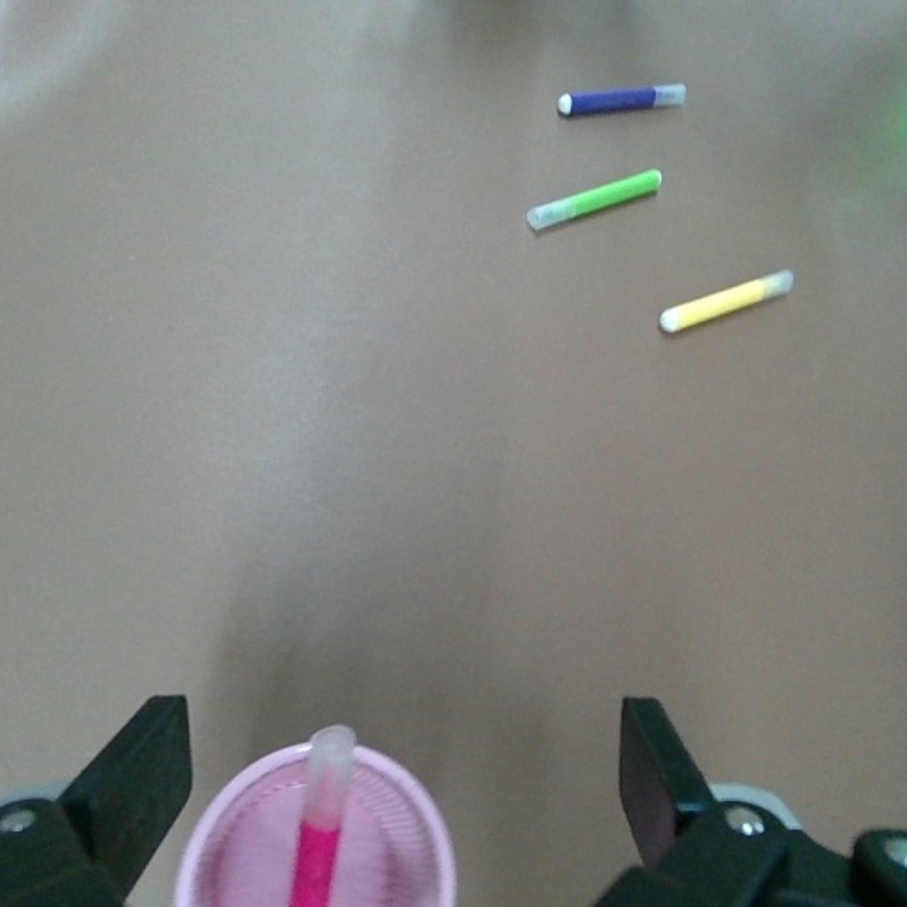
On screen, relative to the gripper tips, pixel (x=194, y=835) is lower.
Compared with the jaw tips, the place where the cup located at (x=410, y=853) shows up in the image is lower.
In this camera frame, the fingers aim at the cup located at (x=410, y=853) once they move down.
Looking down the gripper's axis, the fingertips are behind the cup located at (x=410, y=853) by 11.7 cm.
